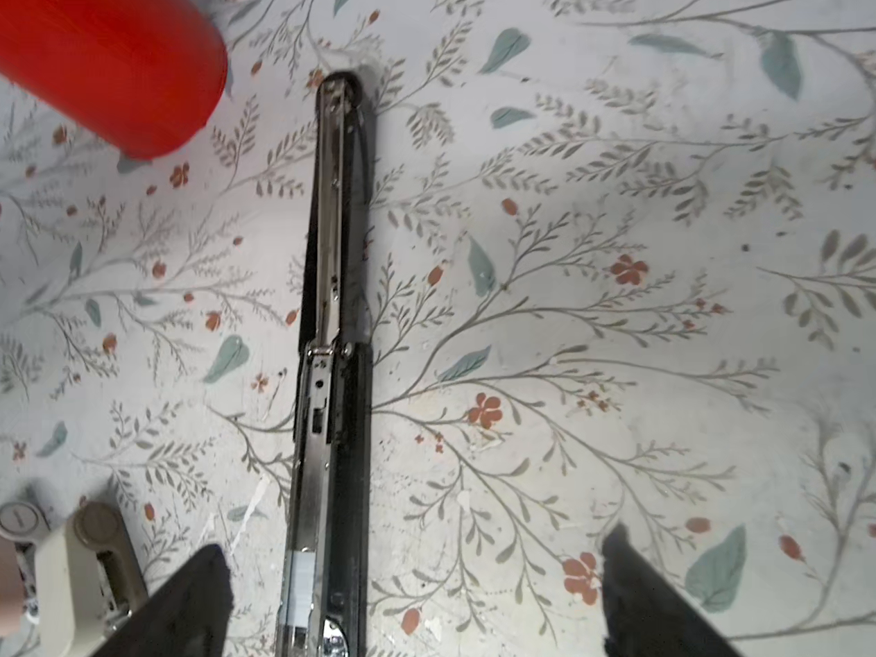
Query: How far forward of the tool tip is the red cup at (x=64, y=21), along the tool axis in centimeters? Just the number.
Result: 20.4
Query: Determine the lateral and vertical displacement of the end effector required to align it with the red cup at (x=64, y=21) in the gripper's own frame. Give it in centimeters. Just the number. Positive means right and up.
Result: -17.0, 10.0
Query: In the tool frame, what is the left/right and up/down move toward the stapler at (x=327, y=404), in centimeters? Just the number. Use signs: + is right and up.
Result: -3.9, -5.0
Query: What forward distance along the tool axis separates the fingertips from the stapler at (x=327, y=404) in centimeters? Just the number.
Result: 11.4
